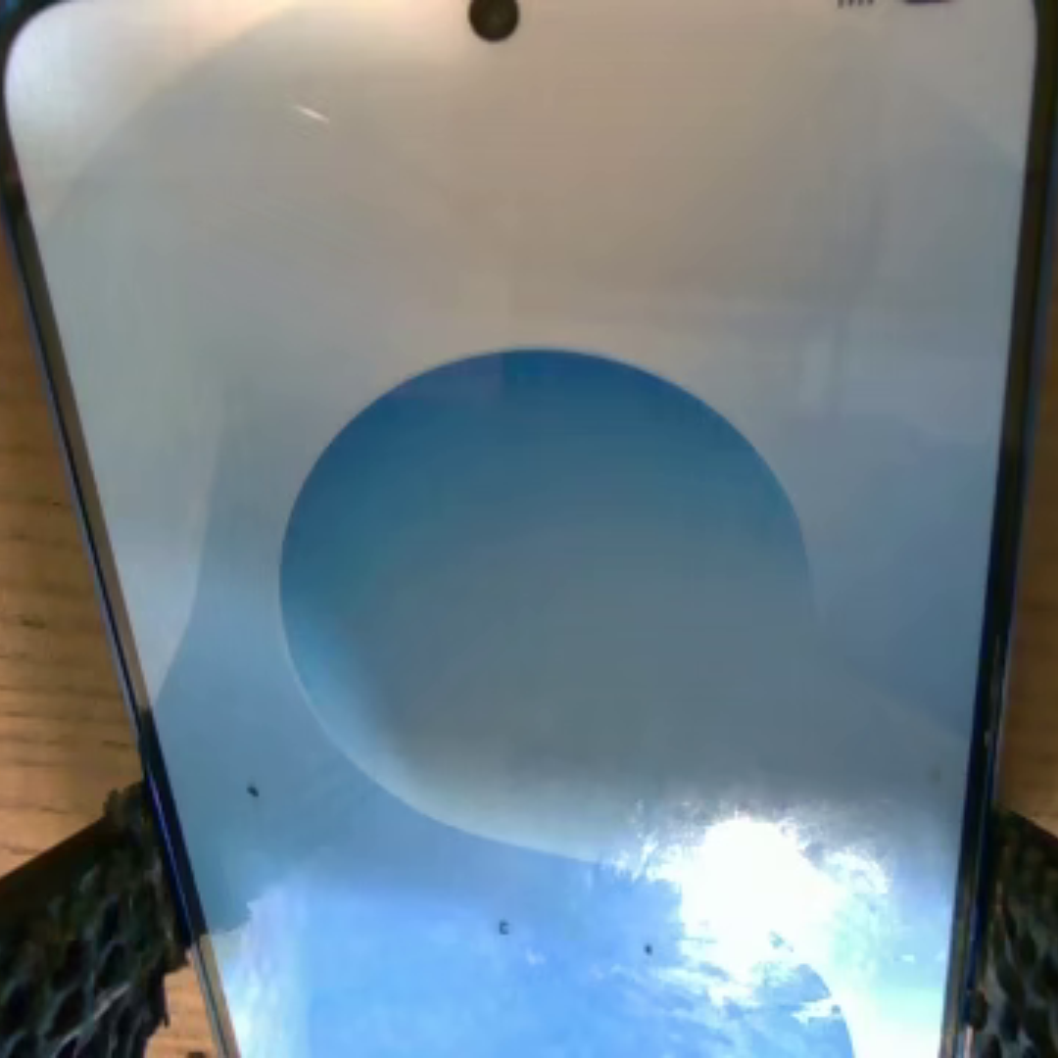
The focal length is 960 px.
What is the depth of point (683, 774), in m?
0.089
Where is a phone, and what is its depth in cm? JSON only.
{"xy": [536, 289], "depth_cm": 7.5}
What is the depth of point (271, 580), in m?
0.084
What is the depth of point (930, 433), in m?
0.078
